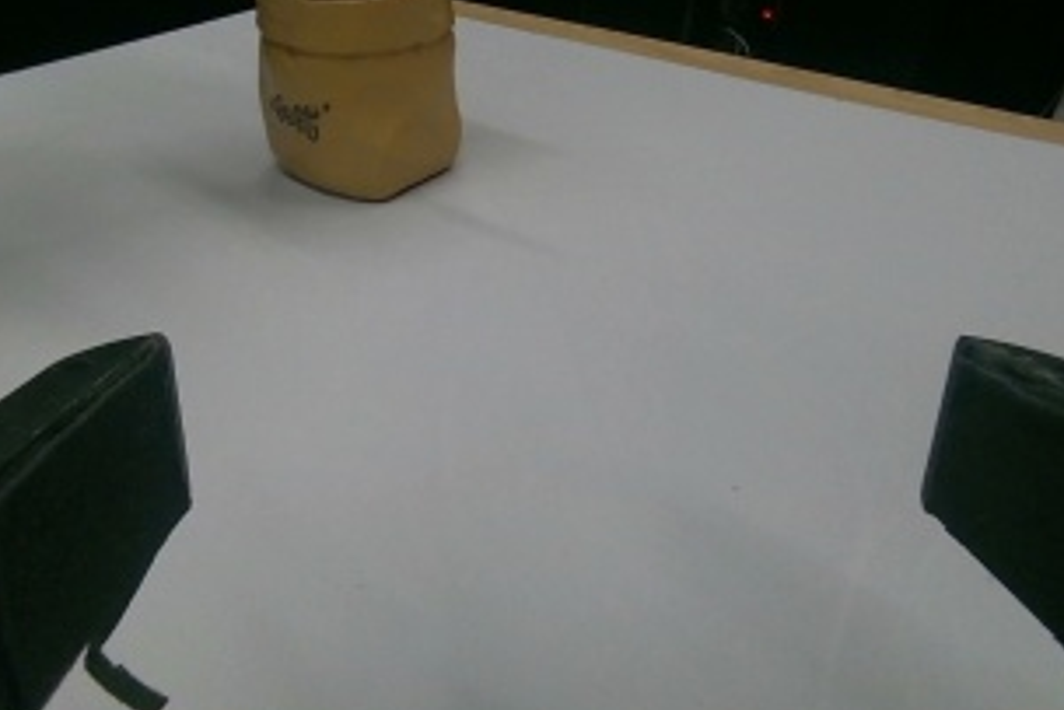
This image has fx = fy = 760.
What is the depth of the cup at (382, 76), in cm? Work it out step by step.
True size ≈ 7.7 cm
Edge pixels: (259, 85), (454, 72)
Size in the image = √((454 − 259)² + (85 − 72)²) = 195 px
Distance = focal length × true size ÷ size in the image = 760 × 7.7 ÷ 195 = 30.0 cm
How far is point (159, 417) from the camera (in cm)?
8.2
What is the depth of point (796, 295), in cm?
24.5
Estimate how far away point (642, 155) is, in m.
0.34
